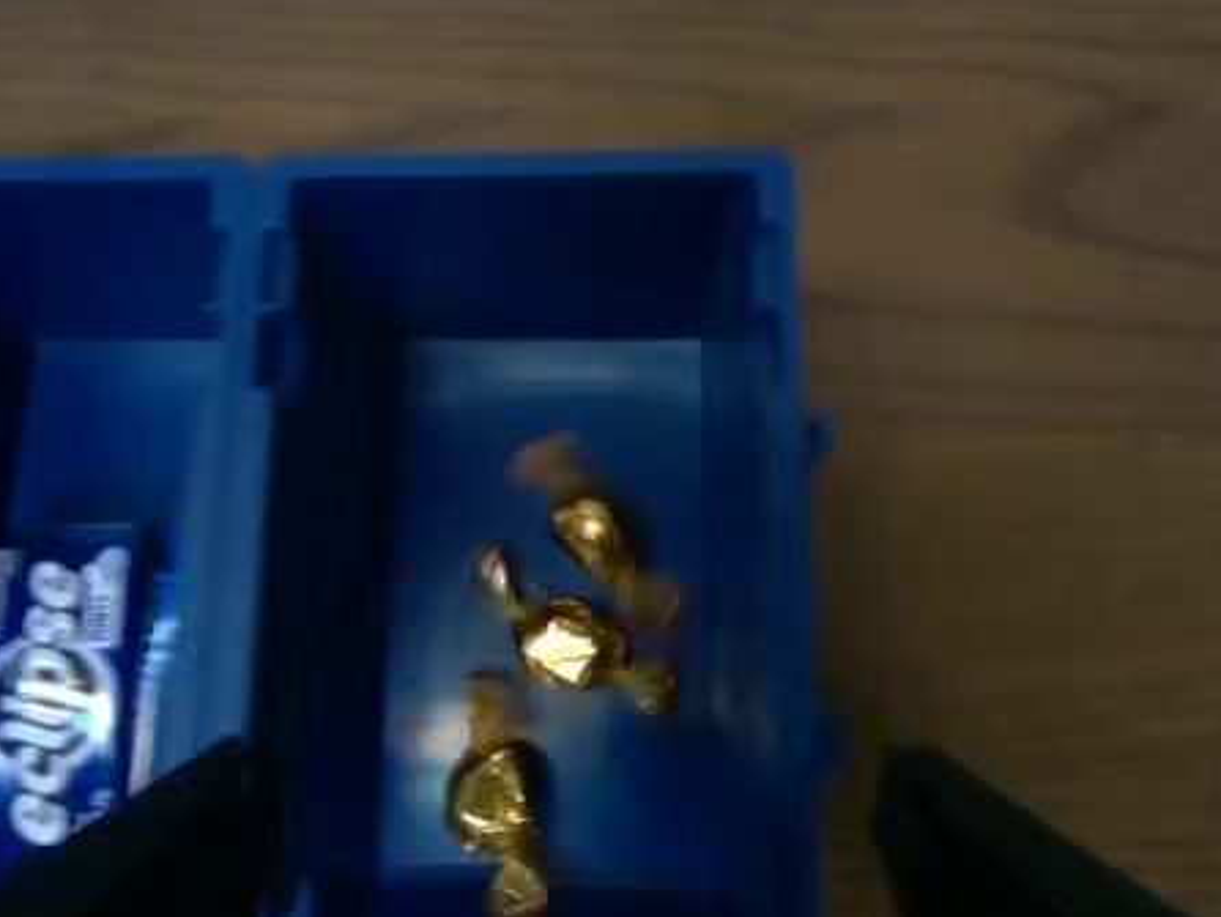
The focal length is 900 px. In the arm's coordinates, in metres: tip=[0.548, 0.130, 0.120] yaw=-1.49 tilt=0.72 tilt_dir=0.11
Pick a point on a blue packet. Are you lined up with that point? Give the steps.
Blue packet: at (61, 696)
Spot straight below the gripper: (604, 708)
Error right in the picture ≈ -0.127 m
Error up in the picture ≈ -0.001 m
Picture right, in the arm's axes = (cos(yaw), sin(yaw)) = (cos(-1.49), sin(-1.49)) = (0.081, -0.997)
Picture up, in the arm's axes = (-sin(yaw), cos(yaw)) = (0.997, 0.081)
Move = error right * picture right + error up * picture up = -0.127 * (0.081, -0.997) + (-0.001) * (0.997, 0.081) = (-0.011, 0.127) m
Target = tip + move = (0.548, 0.130) + (-0.011, 0.127) = (0.537, 0.257) m
Distance to move = sqrt((-0.011)^2 + 0.127^2) = 0.127 m
Lined up (within 0.02 m)? 0.127 >= 0.02, so no
